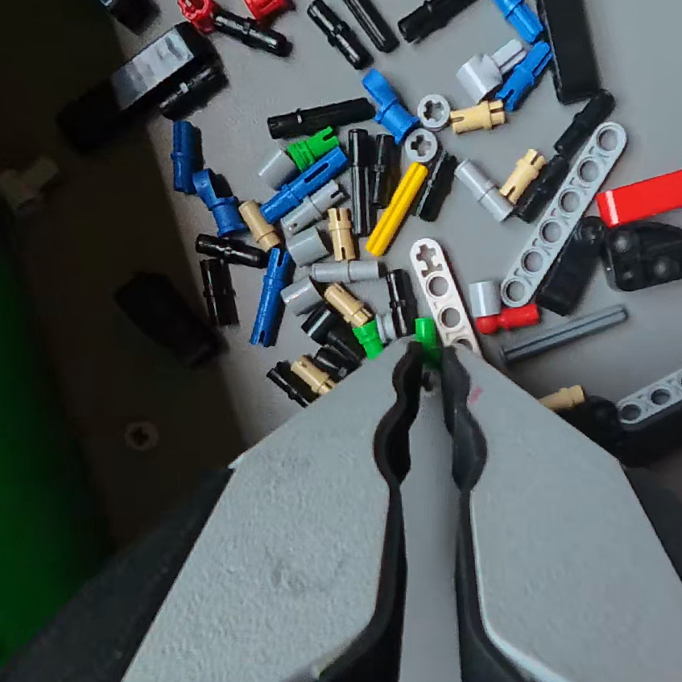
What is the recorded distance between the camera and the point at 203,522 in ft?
0.288

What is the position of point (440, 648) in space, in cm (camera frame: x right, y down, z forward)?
(2.8, 8.4, 16.6)

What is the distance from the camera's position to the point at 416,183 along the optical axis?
0.505ft

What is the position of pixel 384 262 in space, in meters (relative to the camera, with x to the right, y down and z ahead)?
(0.012, -0.018, 0.160)

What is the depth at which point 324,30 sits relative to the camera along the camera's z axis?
15.7 cm

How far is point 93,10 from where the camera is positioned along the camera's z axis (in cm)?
17.0

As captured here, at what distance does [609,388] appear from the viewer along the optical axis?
15.4 centimetres

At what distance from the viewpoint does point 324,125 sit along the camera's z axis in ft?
0.524

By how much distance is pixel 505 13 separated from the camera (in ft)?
0.489

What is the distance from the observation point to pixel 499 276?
157 millimetres

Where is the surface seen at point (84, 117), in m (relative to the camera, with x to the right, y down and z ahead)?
(-0.056, -0.050, 0.166)

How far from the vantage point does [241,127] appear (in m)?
0.166
